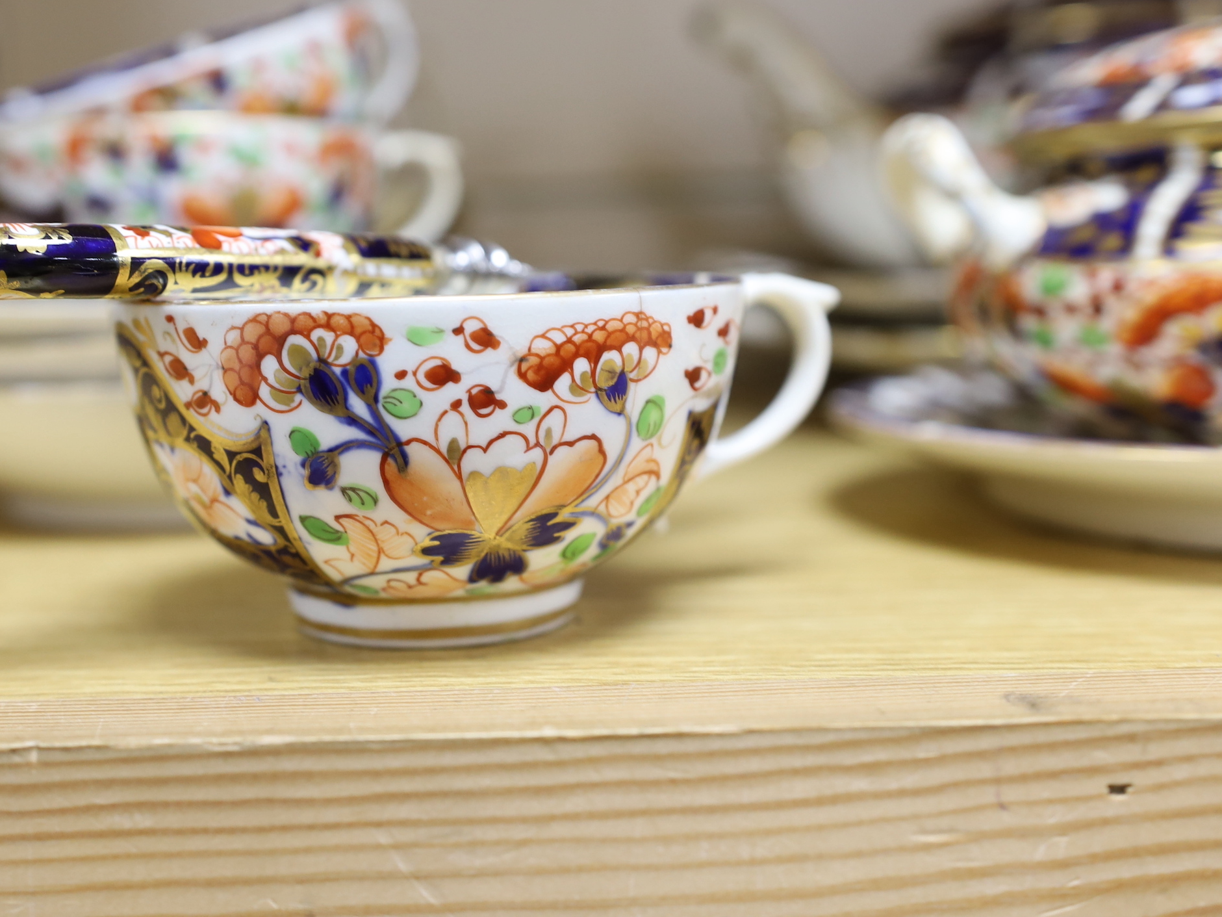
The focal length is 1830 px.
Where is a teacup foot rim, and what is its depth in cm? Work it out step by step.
Location: (435, 620)
Edge pixels: (299, 624), (574, 614)
Size in the image = √((574 − 299)² + (624 − 614)²) = 275 px
True size ≈ 3.7 cm
Distance = focal length × true size ÷ size in the image = 1830 × 3.7 ÷ 275 = 24.6 cm
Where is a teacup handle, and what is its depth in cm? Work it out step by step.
Location: (800, 376)
Edge pixels: (738, 463), (812, 281)
Size in the image = √((812 − 738)² + (463 − 281)²) = 196 px
True size ≈ 2.9 cm
Distance = focal length × true size ÷ size in the image = 1830 × 2.9 ÷ 196 = 27.1 cm
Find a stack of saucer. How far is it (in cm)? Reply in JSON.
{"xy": [6, 398], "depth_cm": 32.2}
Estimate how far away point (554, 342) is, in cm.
22.8
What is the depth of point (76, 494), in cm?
33.5
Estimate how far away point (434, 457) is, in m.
0.230
